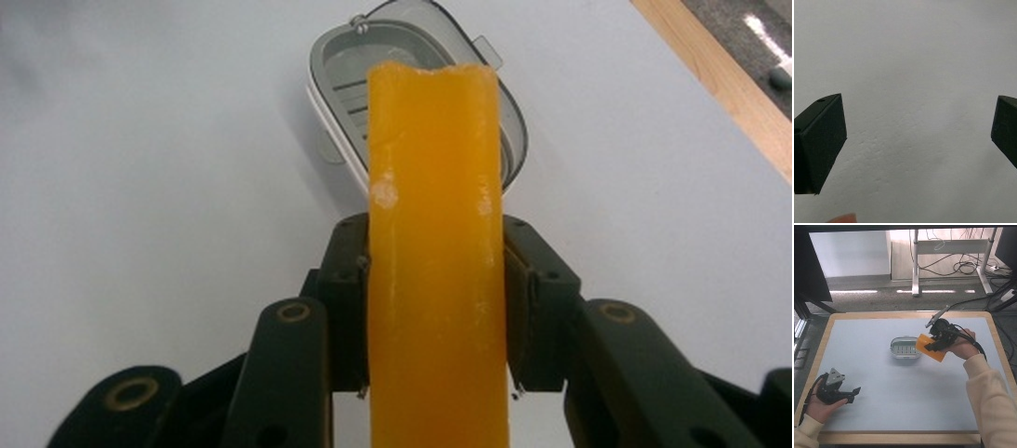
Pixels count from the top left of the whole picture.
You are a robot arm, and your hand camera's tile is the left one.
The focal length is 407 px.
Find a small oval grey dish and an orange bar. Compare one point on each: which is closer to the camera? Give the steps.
Small oval grey dish: pixel (346, 85), depth ≈ 21.6 cm
Orange bar: pixel (438, 252), depth ≈ 8.7 cm
Compare the depths: 8.7 < 21.6
Closer to the camera: orange bar
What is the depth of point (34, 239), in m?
0.227
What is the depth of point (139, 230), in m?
0.233
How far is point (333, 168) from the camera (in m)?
0.247
